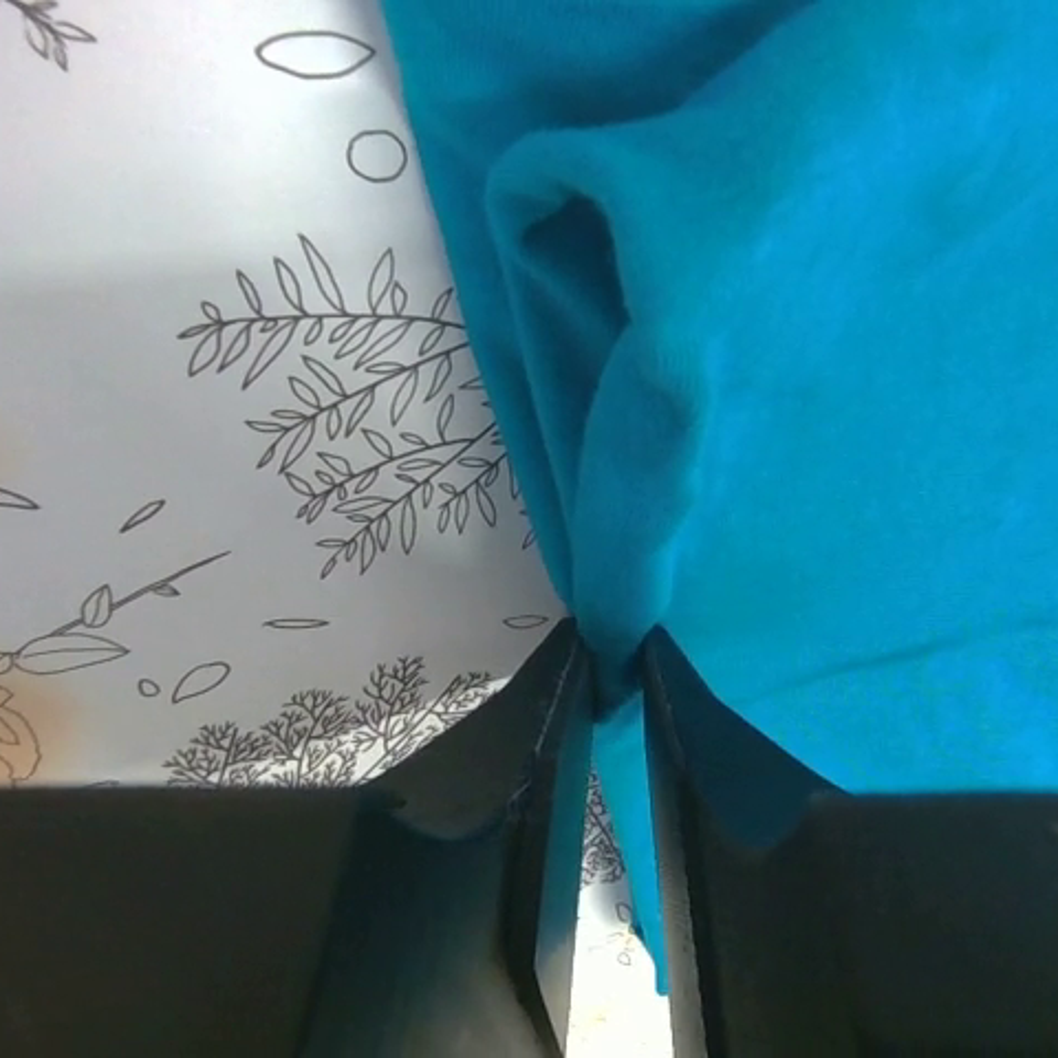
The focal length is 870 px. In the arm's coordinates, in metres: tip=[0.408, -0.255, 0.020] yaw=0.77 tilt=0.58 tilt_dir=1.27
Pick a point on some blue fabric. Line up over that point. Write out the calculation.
Blue fabric: pixel (909, 329)
Spot straight below the gripper: (611, 641)
Offset right in the image ≈ 0.042 m
Offset up in the image ≈ 0.052 m
Image right, in the arm's axes = (cos(yaw), sin(yaw)) = (cos(0.77), sin(0.77)) = (0.718, 0.696)
Image up, in the arm's axes = (-sin(yaw), cos(yaw)) = (-0.696, 0.718)
Move = offset right · image right + offset up · image up = 0.042 · (0.718, 0.696) + 0.052 · (-0.696, 0.718) = (-0.006, 0.067) m
New position = tip + move = (0.408, -0.255) + (-0.006, 0.067) = (0.402, -0.188) m
Length of the move = √((-0.006)² + 0.067²) = 0.067 m
Lined up to begin with (within 0.02 m)? 0.067 ≥ 0.02, so no
